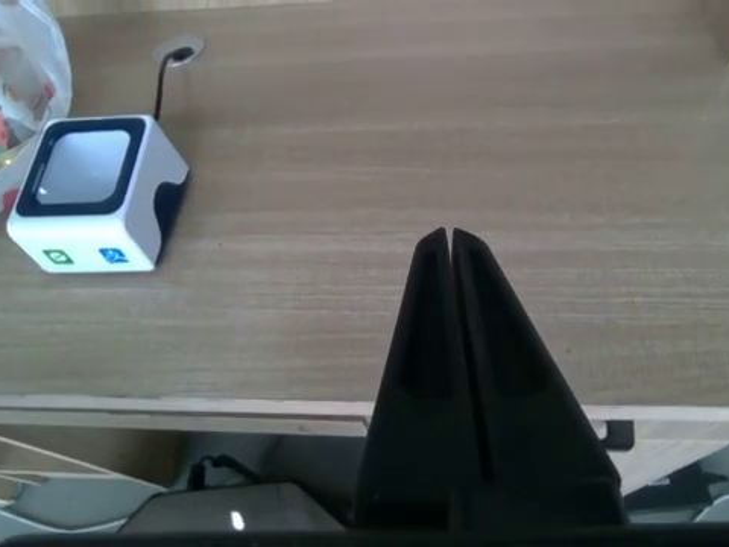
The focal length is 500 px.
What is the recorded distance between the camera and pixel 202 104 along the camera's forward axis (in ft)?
1.744

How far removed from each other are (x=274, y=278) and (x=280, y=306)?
26 millimetres

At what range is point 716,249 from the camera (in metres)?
0.363

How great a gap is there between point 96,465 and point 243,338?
656 millimetres

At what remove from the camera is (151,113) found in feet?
1.750

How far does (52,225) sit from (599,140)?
0.456 m

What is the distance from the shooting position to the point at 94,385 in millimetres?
369

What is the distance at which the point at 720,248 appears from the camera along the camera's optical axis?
364mm

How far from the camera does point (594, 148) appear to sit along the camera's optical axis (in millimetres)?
430

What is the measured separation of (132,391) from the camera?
363 millimetres

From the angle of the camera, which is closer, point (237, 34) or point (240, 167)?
point (240, 167)

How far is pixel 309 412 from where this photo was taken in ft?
1.187

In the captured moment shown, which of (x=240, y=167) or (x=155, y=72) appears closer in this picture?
(x=240, y=167)

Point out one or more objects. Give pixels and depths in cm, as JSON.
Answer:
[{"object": "scanner", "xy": [87, 192], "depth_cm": 39.0}]

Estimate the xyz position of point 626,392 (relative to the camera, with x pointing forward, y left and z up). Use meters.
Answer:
(0.314, -0.175, -0.080)

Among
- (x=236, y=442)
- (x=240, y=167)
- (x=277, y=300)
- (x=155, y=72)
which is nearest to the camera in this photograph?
(x=277, y=300)

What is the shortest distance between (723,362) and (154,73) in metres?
0.617

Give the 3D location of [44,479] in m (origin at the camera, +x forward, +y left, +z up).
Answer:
(1.090, 0.671, -0.435)
